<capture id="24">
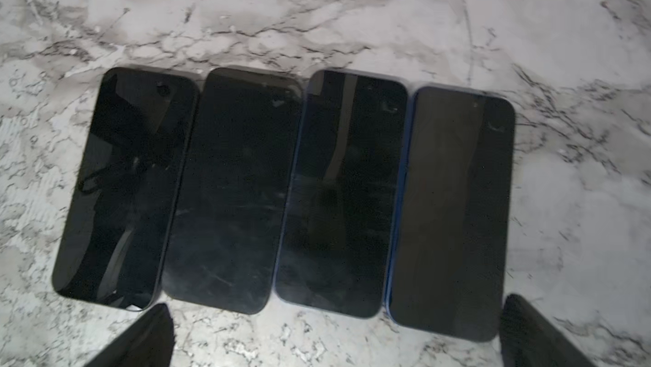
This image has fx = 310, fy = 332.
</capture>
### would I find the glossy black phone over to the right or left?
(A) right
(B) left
B

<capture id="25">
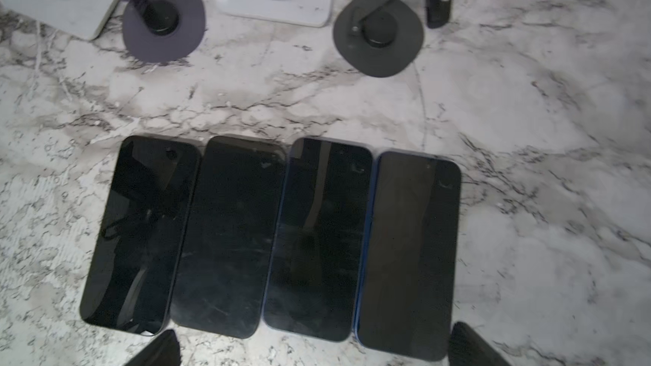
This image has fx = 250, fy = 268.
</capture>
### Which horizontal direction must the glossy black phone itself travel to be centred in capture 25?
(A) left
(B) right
B

